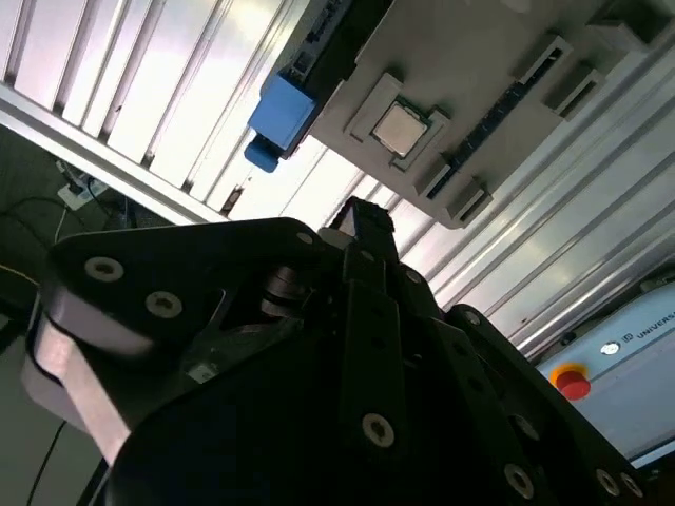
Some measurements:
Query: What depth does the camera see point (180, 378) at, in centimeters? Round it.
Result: Its depth is about 7 cm.
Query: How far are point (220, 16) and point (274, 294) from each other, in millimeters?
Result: I'd say 281 mm.
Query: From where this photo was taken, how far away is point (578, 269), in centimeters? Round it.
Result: It's 40 cm away.
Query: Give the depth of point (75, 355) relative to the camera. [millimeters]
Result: Depth: 70 mm.
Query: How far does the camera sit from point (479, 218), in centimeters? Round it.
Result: It's about 38 cm away.
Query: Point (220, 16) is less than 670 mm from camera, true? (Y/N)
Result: Y.
